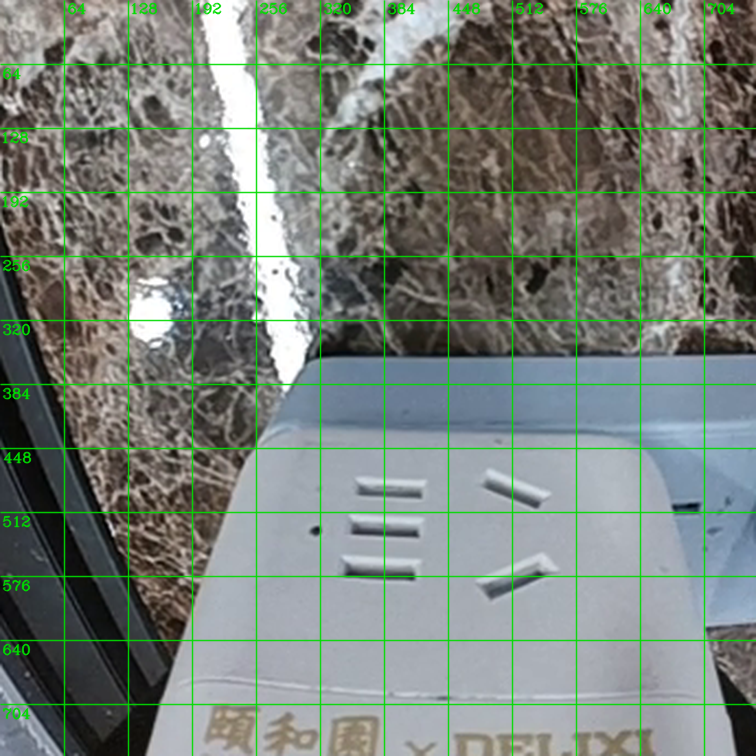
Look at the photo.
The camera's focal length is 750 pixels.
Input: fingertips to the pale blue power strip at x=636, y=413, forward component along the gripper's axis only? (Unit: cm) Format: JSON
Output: {"answer_cm": 2.6}
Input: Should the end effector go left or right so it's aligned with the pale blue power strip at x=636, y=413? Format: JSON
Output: {"answer": "right"}
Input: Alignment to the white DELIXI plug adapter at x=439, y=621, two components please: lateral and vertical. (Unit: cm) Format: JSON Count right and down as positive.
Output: {"right_cm": 0.0, "down_cm": -2.8}
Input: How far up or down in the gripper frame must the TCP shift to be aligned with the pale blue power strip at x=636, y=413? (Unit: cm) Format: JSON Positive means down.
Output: {"down_cm": -2.8}
